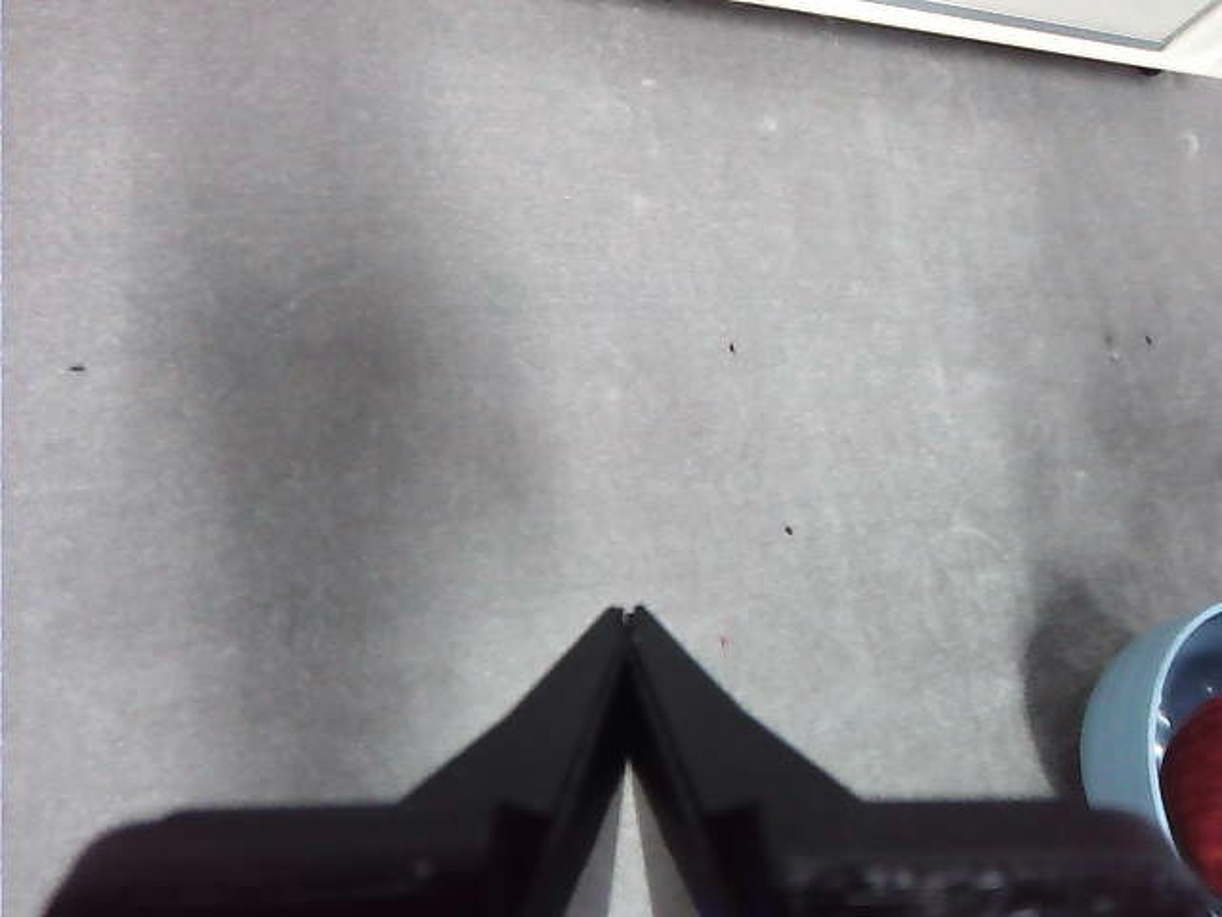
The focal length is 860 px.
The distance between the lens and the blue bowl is 28.6 cm.
